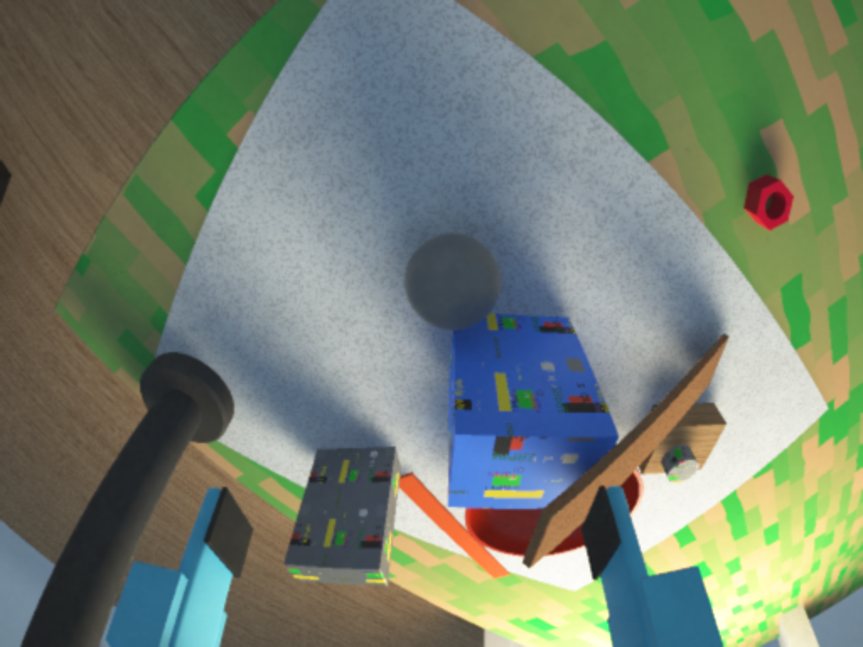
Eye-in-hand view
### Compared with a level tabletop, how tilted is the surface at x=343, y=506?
about 90°

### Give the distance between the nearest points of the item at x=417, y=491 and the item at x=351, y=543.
about 11 mm

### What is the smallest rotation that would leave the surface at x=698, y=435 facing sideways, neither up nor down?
about 90°

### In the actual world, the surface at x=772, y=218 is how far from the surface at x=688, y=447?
about 199 mm

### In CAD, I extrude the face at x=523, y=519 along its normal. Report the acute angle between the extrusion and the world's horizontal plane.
about 48°

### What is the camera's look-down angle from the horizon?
about 59°

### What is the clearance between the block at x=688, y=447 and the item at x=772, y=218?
about 165 mm

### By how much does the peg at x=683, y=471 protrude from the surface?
about 18 mm

